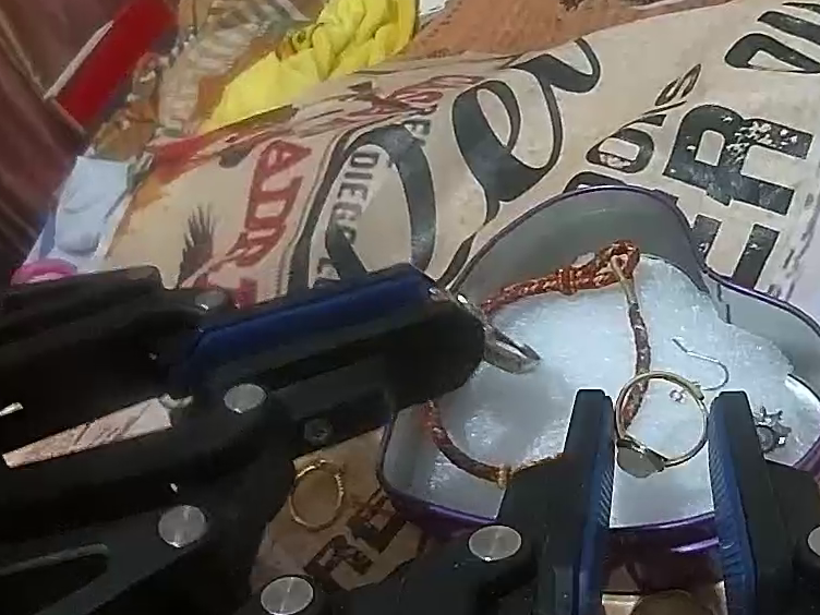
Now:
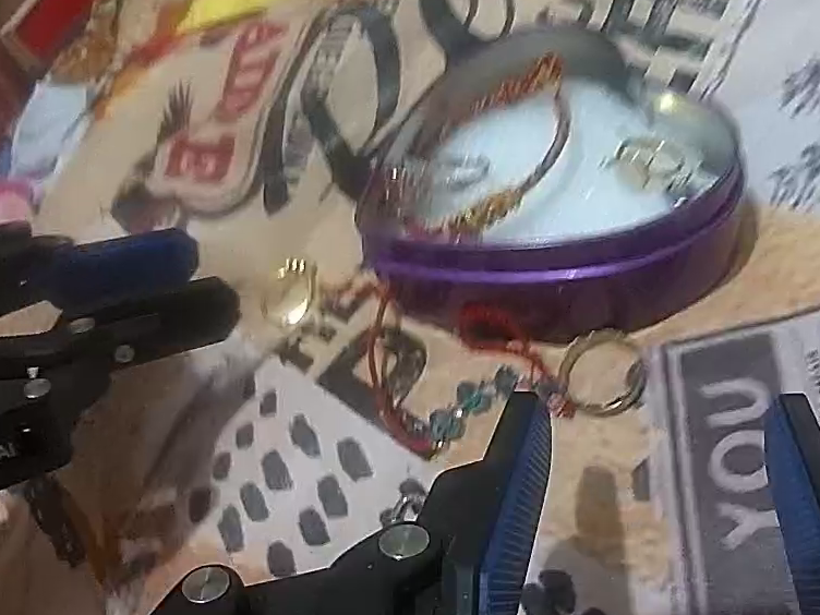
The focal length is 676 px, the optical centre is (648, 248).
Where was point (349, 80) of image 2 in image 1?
[378, 221]
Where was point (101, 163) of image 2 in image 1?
hidden
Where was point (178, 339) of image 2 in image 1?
moved
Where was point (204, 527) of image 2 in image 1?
out of view
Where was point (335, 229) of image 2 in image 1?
hidden
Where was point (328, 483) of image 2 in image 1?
out of view
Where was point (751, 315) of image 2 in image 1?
out of view
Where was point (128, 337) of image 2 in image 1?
moved
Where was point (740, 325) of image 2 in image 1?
out of view
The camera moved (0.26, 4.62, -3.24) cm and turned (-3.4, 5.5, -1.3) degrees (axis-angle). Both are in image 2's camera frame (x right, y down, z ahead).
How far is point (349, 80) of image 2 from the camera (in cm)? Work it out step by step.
In image 1: (378, 221)
Lens distortion: too large to triangulate
Depth: about 26.9 cm
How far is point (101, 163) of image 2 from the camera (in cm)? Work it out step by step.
In image 1: hidden, so can't triangulate
Depth: about 28.3 cm
